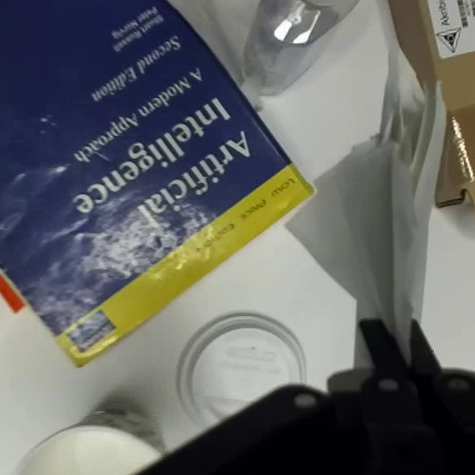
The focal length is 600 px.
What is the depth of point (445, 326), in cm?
45.2
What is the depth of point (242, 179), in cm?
37.2
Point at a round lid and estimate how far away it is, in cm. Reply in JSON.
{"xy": [243, 360], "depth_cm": 40.6}
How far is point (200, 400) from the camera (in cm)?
40.2
